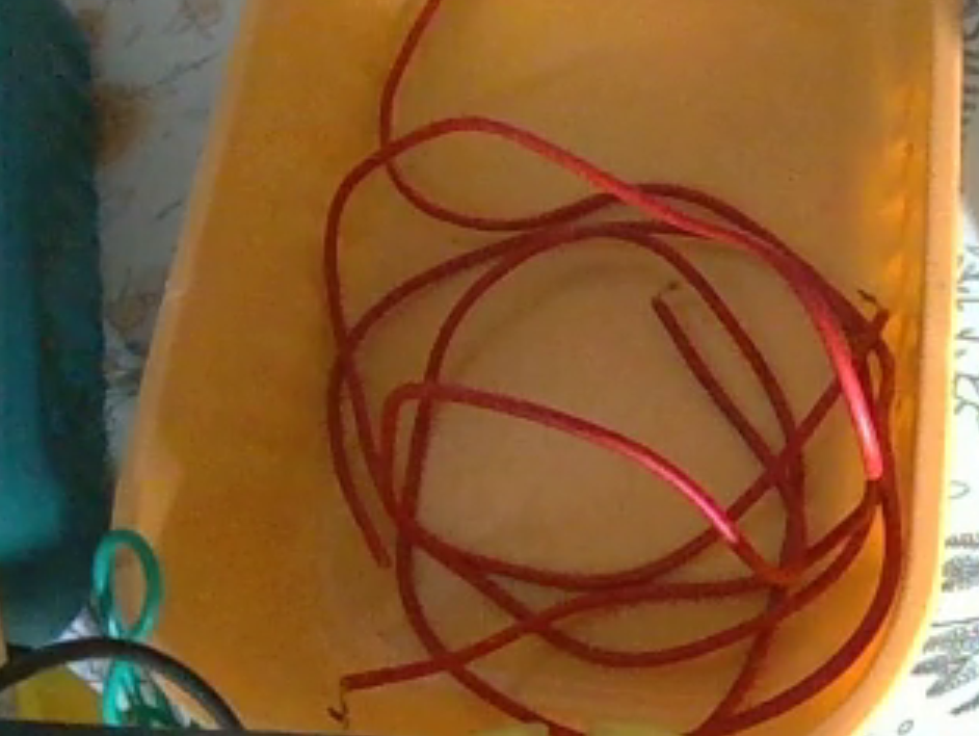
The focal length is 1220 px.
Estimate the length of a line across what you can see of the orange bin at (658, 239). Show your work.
Actual size ~ 16.3 cm
Edge pixels: (190, 211), (958, 258)
Size in the image = sqrt((958 - 190)**2 + (258 - 211)**2) = 769 px
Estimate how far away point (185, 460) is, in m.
0.259
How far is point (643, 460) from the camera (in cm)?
26.7
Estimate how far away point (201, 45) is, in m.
0.379
